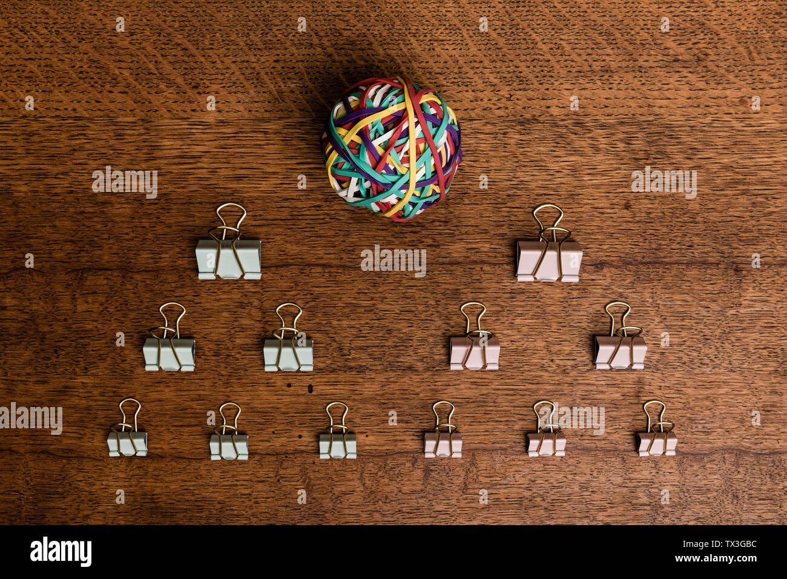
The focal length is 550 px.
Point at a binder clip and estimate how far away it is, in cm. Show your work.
Location: (548, 253)
Edge pixels: (542, 280), (559, 208)
Apparent size = √((559 − 542)² + (280 − 208)²) = 74 px
True size ≈ 3.9 cm
Depth = focal length × true size / apparent size = 550 × 3.9 / 74 = 29.0 cm
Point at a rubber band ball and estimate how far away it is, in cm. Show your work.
Location: (392, 147)
Edge pixels: (346, 91), (436, 202)
Apparent size = √((436 − 346)² + (202 − 91)²) = 143 px
True size ≈ 6.4 cm
Depth = focal length × true size / apparent size = 550 × 6.4 / 143 = 24.6 cm
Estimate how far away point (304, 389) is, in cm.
30.1
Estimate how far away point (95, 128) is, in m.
0.289
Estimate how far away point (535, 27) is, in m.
0.287
